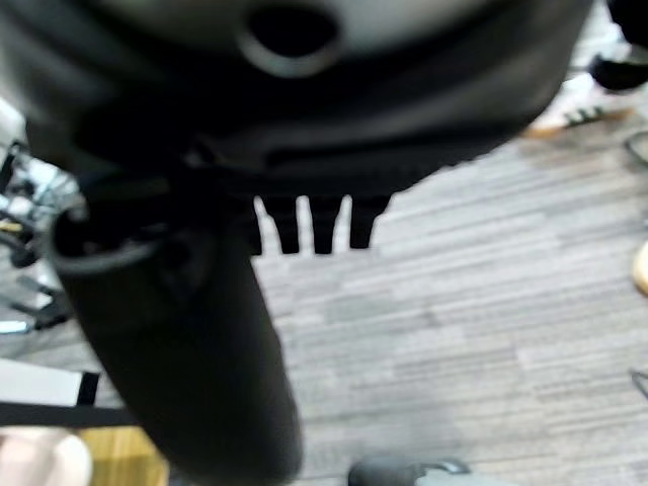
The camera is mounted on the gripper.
<question>Say which is more distant from the camera: point x=255, y=354 or point x=405, y=316.</question>
<answer>point x=405, y=316</answer>
<question>Say which is more distant from the camera: point x=452, y=433 or point x=258, y=391.</question>
<answer>point x=452, y=433</answer>
<question>Say which is more distant from the camera: point x=230, y=191 or point x=589, y=312.</question>
<answer>point x=589, y=312</answer>
<question>Give me the direct distance from point x=405, y=316 to point x=589, y=312. Give it in metres. Just the number.</question>
<answer>0.30</answer>
